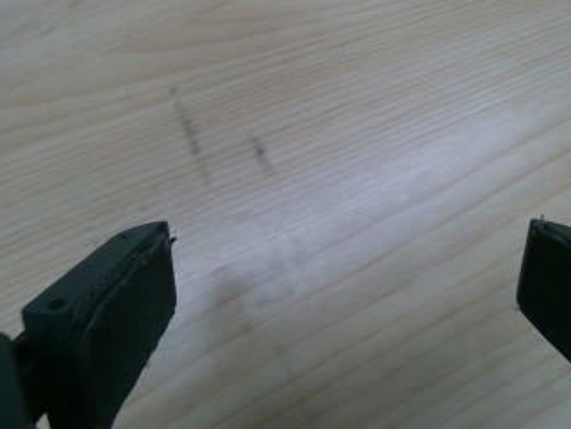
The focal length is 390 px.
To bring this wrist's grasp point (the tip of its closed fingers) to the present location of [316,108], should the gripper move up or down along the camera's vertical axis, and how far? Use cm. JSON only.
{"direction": "up", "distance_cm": 4.7}

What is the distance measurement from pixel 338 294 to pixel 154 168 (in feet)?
0.253

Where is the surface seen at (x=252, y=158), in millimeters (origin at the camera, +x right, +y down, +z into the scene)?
(-11, -20, 138)

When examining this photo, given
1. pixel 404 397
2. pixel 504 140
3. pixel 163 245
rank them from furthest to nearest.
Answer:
pixel 504 140
pixel 404 397
pixel 163 245

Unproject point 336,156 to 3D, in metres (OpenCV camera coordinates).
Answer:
(0.018, -0.021, 0.137)

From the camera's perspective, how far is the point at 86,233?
134mm

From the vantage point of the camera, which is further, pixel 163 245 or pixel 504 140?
pixel 504 140

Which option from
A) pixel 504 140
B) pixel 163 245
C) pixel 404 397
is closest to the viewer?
pixel 163 245

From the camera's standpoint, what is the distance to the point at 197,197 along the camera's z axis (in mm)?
135

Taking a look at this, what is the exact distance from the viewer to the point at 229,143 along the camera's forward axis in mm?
140

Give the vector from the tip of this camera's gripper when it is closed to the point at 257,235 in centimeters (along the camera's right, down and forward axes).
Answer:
(-2.4, -0.1, 1.8)

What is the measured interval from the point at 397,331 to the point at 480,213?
5.0 cm

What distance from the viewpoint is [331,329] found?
0.400ft

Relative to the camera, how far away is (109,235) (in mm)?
134

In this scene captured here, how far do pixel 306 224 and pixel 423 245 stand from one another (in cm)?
4.0

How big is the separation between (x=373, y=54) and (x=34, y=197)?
13.4 cm

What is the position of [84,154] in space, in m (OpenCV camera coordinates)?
(-0.072, -0.021, 0.141)

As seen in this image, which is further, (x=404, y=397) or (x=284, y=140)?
(x=284, y=140)

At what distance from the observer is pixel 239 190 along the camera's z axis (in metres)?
0.135

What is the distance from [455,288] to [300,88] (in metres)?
0.089

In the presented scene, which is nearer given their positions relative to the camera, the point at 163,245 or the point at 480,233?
the point at 163,245

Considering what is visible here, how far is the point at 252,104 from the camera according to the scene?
14.4 centimetres

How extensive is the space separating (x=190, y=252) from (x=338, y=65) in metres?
0.088

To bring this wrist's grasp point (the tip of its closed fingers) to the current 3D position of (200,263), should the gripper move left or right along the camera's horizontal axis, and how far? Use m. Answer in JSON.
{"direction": "left", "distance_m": 0.043}

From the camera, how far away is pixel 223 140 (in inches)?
5.53

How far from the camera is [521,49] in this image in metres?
0.145

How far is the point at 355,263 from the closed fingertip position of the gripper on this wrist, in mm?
18
